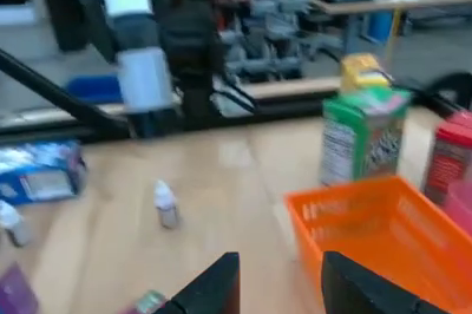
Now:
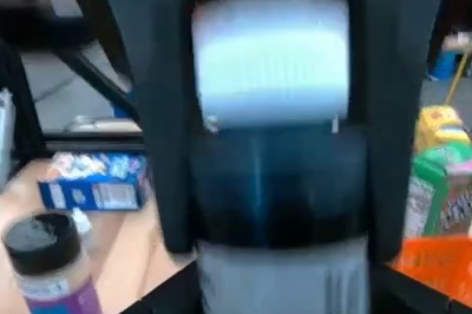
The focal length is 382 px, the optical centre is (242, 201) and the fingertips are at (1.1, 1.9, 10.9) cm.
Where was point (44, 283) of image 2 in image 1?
out of view
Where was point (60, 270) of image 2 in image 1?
out of view
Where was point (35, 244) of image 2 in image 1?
out of view
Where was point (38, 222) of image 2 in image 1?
out of view
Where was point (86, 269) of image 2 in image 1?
[9, 257]
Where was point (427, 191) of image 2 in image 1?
[349, 136]
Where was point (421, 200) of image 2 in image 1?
[346, 145]
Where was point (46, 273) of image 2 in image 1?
out of view
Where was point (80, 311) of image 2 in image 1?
[7, 300]
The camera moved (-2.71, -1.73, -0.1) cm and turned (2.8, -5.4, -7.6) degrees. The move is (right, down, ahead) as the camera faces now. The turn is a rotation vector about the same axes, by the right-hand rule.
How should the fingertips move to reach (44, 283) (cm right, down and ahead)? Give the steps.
In image 1: out of view, so can't triangulate
Depth ≈ 24.4 cm
Right of the camera ≈ -12.8 cm
Down from the camera ≈ 5.3 cm
Offset = (right, down, depth) − fingertips = (-12.8, 5.3, 24.4) − (1.1, 1.9, 10.9) = (-13.9, 3.4, 13.5) cm
Between the fingers? no
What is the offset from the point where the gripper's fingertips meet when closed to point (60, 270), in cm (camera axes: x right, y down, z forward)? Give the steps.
In image 1: out of view, so can't triangulate
Depth ≈ 24.6 cm
Right of the camera = (x − centre x) × depth ÷ focal length = (60 − 242) × 24.6 ÷ 382 = -11.7 cm
Down from the camera = (y − centre y) × depth ÷ focal length = (270 − 201) × 24.6 ÷ 382 = 4.4 cm
Offset = (right, down, depth) − fingertips = (-11.7, 4.4, 24.6) − (1.1, 1.9, 10.9) = (-12.8, 2.5, 13.7) cm
Between the fingers? no
